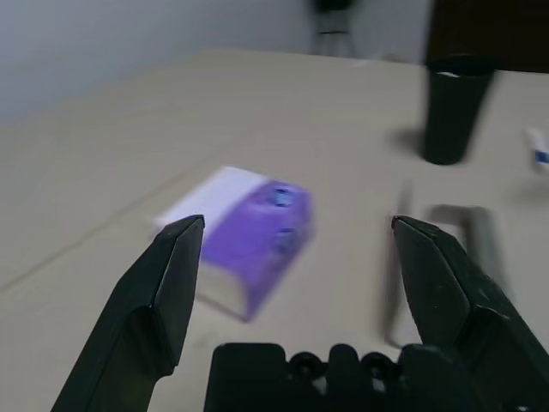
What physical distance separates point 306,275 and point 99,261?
0.226 meters

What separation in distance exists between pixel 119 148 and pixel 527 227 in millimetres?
588

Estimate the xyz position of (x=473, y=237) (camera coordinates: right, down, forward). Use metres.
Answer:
(0.173, 0.026, 0.294)

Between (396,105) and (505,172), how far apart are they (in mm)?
235

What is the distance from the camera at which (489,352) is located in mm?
72

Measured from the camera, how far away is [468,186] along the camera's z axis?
15.18 inches

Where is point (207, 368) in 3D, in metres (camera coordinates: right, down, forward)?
(-0.052, 0.122, 0.257)

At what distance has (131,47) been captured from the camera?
1112 millimetres

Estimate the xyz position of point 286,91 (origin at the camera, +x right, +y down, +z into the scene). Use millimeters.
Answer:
(24, -239, 695)

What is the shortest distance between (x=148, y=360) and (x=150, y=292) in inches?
0.68

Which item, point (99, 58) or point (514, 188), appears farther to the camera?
point (99, 58)

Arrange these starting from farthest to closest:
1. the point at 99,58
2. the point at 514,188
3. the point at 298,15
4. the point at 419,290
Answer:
the point at 298,15
the point at 99,58
the point at 514,188
the point at 419,290

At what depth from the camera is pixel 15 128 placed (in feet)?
2.415

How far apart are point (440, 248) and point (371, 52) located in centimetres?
262.2

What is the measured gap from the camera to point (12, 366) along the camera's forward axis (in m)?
0.279

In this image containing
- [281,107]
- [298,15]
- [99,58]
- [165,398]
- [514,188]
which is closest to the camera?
[165,398]

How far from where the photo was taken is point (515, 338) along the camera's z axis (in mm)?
66

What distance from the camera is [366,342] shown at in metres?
0.256

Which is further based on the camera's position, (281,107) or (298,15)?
(298,15)

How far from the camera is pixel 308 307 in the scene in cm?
28.7

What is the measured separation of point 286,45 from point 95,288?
2121 millimetres

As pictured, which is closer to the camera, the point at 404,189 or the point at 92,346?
the point at 92,346

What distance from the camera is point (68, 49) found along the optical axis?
953 millimetres
